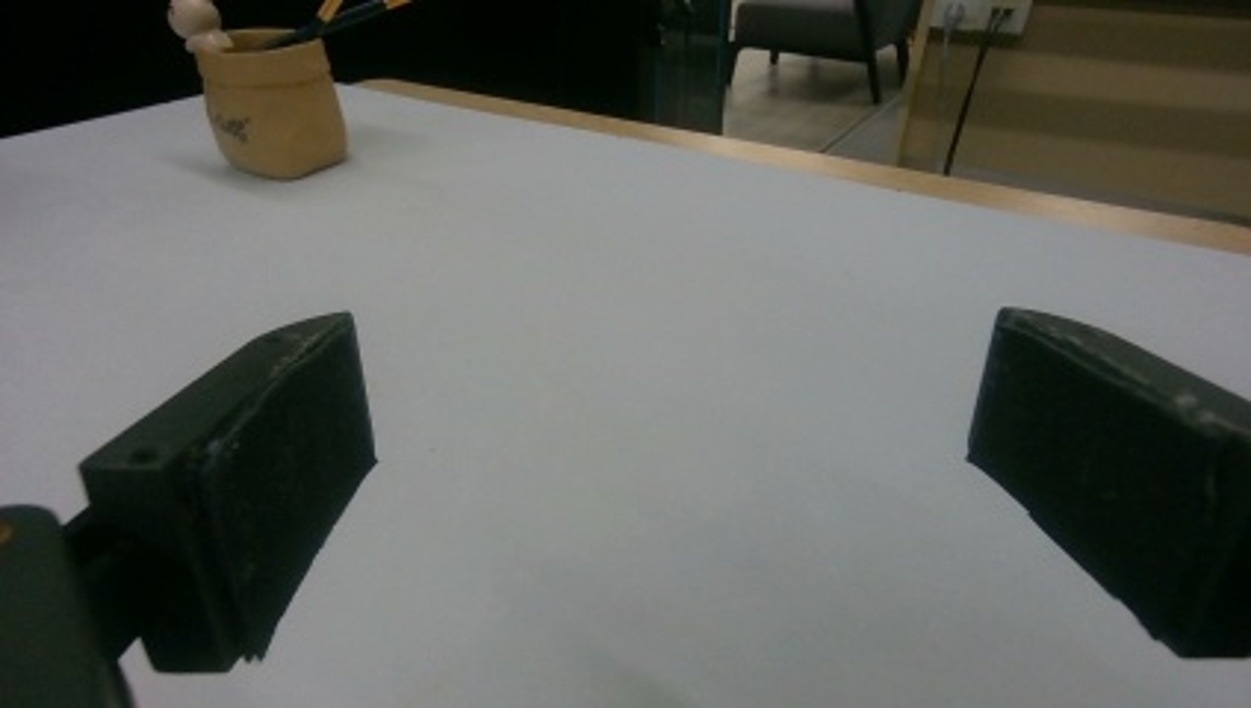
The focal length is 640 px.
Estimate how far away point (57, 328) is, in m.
0.272
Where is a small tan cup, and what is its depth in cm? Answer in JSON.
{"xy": [272, 101], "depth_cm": 38.4}
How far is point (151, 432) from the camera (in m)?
0.062
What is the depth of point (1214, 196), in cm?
121.3
